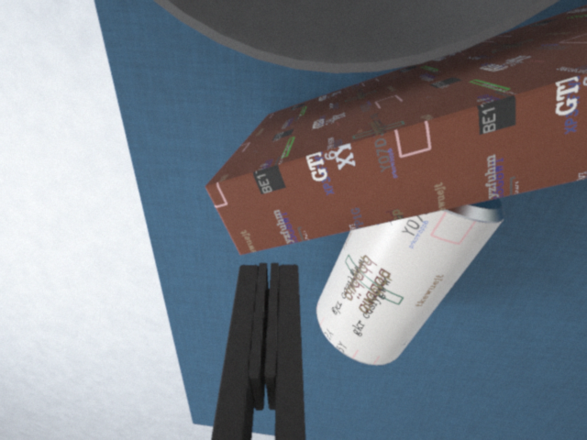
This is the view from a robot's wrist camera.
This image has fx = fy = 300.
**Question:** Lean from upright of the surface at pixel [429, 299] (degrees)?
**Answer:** 67

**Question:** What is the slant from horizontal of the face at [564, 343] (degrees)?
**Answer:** 0

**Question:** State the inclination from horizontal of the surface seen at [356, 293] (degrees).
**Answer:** 43

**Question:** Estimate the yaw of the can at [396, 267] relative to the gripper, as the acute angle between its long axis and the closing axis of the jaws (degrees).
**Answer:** 74

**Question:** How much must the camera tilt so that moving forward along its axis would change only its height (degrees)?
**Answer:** 31

